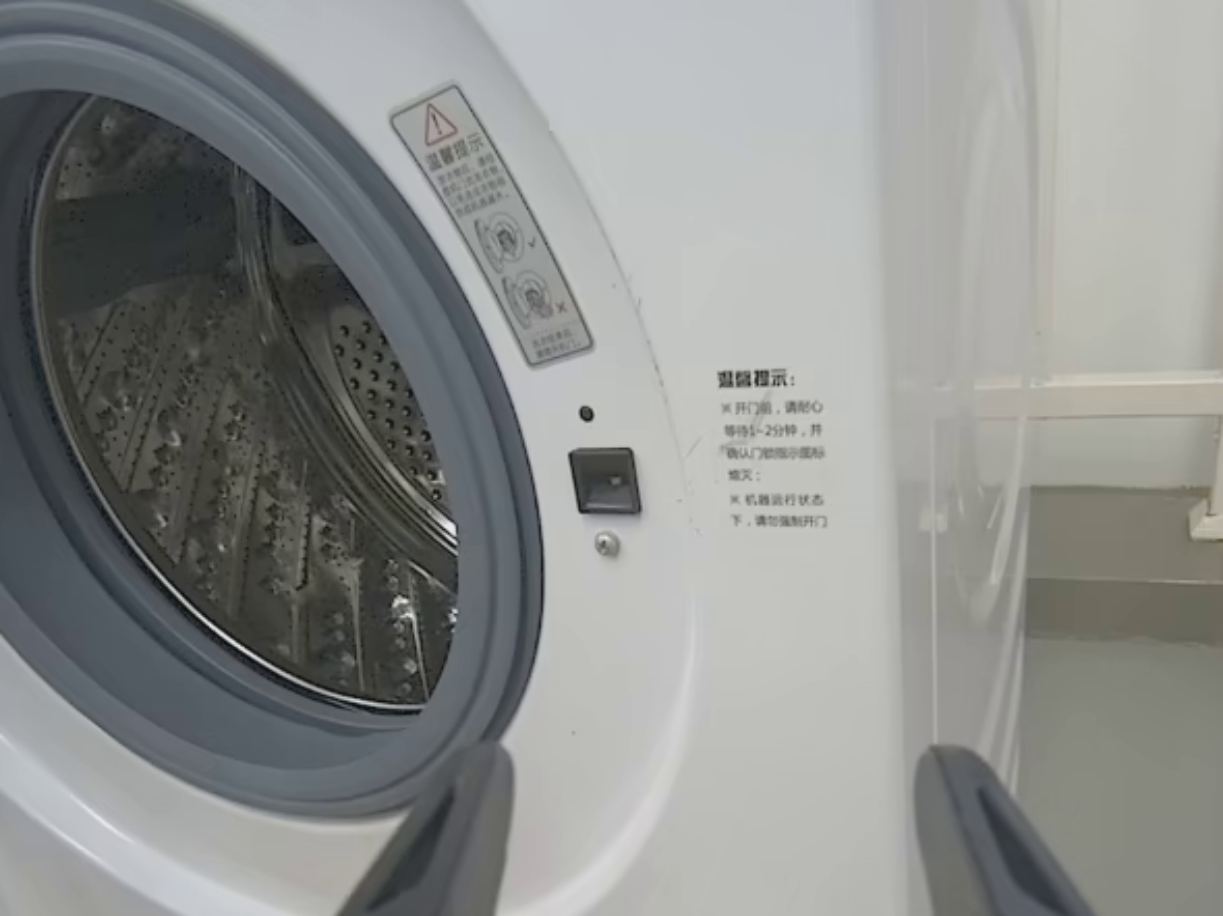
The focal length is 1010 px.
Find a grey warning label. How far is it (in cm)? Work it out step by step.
Position in the image: (438, 127)
Opposite edges: (422, 98), (570, 355)
Size in the image = √((570 − 422)² + (355 − 98)²) = 297 px
True size ≈ 8.0 cm
Depth = focal length × true size / size in the image = 1010 × 8.0 / 297 = 27.2 cm
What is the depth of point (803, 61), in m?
0.224
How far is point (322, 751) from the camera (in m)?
0.471
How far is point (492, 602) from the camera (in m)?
0.354
